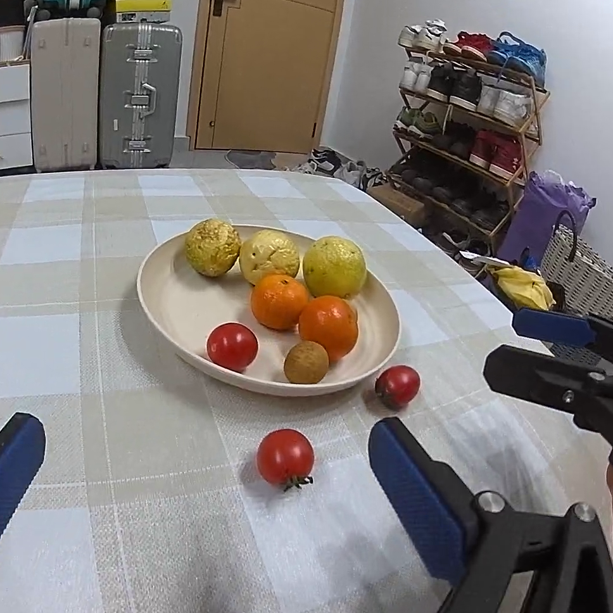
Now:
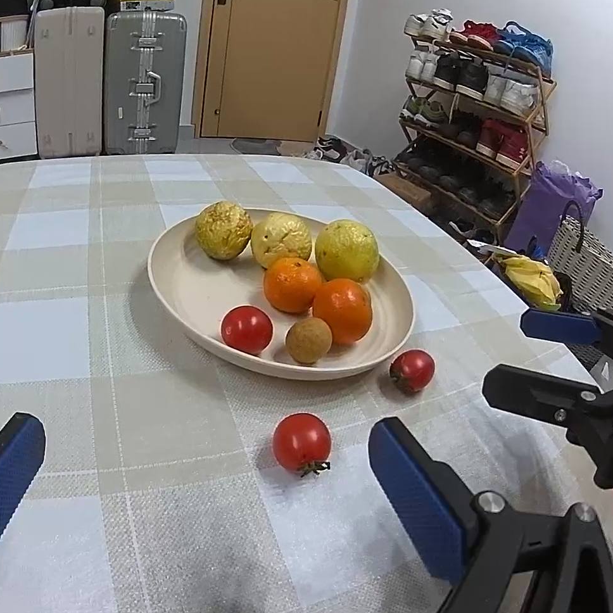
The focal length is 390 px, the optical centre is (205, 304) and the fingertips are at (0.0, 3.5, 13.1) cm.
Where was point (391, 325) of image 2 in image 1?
[378, 341]
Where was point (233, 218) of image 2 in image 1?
[222, 235]
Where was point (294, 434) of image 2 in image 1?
[278, 449]
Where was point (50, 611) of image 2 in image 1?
out of view
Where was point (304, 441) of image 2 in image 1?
[287, 456]
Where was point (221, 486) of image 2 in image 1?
[206, 499]
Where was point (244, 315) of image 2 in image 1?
[229, 332]
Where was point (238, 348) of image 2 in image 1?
[223, 365]
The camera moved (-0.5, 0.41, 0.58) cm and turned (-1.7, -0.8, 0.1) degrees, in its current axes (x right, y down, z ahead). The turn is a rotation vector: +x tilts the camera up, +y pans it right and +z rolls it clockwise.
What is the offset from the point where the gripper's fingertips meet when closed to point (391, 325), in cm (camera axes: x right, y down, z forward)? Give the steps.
In image 1: (378, 341)
Lens distortion: too large to triangulate
Depth by eye ≈ 27.5 cm
Right of the camera ≈ 14.3 cm
Down from the camera ≈ 1.7 cm
Offset = (right, down, depth) − fingertips = (14.3, 1.7, 27.5) − (0.0, 3.5, 13.1) = (14.3, -1.8, 14.4) cm
Between the fingers? no
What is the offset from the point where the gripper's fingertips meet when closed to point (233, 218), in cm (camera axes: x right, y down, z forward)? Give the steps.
In image 1: (222, 235)
Lens distortion: small
Without the rotation = (222, 235) rotated by (1.7, 0.8, -0.1) degrees = (227, 223)
Disparity in x = 227 − 233 = -6 px, too small to triangulate
Depth by eye ≈ 31.0 cm
Right of the camera ≈ 2.3 cm
Down from the camera ≈ -7.0 cm
Offset = (right, down, depth) − fingertips = (2.3, -7.0, 31.0) − (0.0, 3.5, 13.1) = (2.3, -10.5, 17.9) cm
Between the fingers? no
